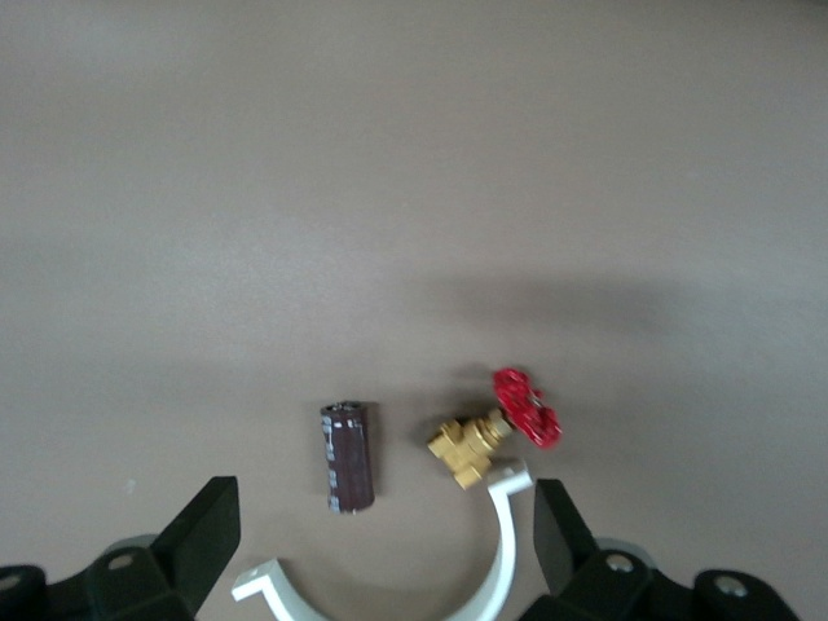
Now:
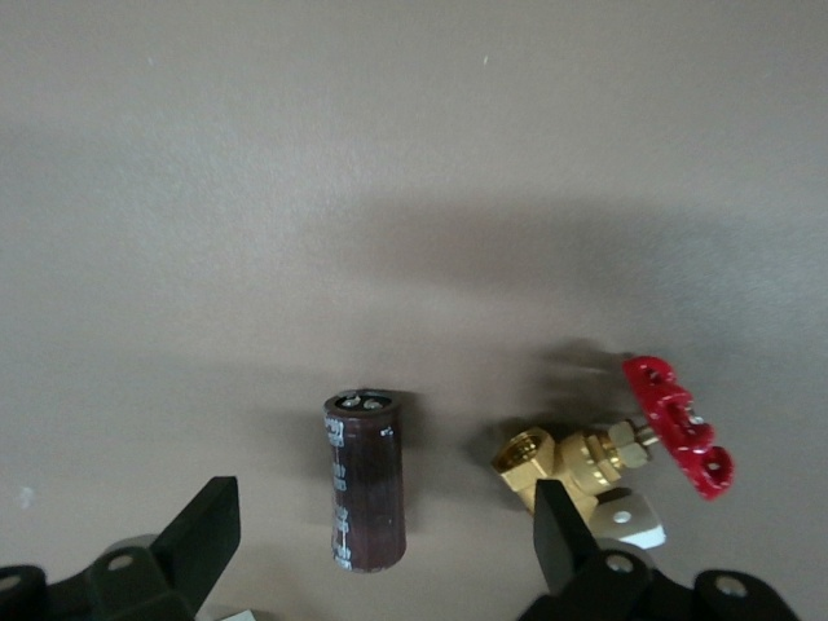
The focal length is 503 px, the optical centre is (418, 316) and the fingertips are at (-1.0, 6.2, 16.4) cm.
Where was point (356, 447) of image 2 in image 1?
[339, 433]
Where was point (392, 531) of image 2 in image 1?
[364, 485]
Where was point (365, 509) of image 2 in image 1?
[346, 471]
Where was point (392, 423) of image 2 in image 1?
[361, 418]
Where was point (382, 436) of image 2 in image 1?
[355, 426]
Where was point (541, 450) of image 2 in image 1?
[451, 430]
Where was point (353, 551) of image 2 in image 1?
[340, 499]
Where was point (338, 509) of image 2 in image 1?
[330, 472]
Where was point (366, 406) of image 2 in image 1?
[345, 409]
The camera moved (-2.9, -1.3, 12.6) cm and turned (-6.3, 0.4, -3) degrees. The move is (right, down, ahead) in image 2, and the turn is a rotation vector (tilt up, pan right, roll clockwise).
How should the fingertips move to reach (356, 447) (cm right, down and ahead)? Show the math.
Match in image 1: (339, 433)
Lens distortion: small
Without the rotation = (339, 433) rotated by (6.3, -0.4, 3) degrees = (332, 372)
Disparity in y = 372 - 447 = -75 px
Pixels from centre = 372 - 316 = 56 px
Depth = (focal length * move down - pixels from centre * move ahead) / disparity = (503 * (-1.3) - 56 * 12.6) / (-75) = (-653.9 - 705.6) / (-75) = -1359.5 / (-75) = 18.1 cm
Right of the camera = (x - centre x) * depth / focal length = (356 - 418) * 18.1 / 503 = -2.2 cm
Down from the camera = (y - centre y) * depth / focal length = (447 - 316) * 18.1 / 503 = 4.7 cm
Offset = (right, down, depth) - fingertips = (-2.2, 4.7, 18.1) - (-1.0, 6.2, 16.4) = (-1.2, -1.5, 1.7) cm
Between the fingers? no
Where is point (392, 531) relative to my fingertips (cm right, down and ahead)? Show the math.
Match in image 1: (364, 485)
Lens distortion: small
Without the rotation = (364, 485) rotated by (6.3, -0.4, 3) degrees = (355, 423)
Disparity in y = 423 - 531 = -108 px
Pixels from centre = 423 - 316 = 107 px
Depth = (focal length * move down - pixels from centre * move ahead) / disparity = (503 * (-1.3) - 107 * 12.6) / (-108) = (-653.9 - 1348.2) / (-108) = -2002.1 / (-108) = 18.5 cm
Right of the camera = (x - centre x) * depth / focal length = (392 - 418) * 18.5 / 503 = -1.0 cm
Down from the camera = (y - centre y) * depth / focal length = (531 - 316) * 18.5 / 503 = 7.9 cm
Offset = (right, down, depth) - fingertips = (-1.0, 7.9, 18.5) - (-1.0, 6.2, 16.4) = (0.0, 1.7, 2.1) cm
Between the fingers? no
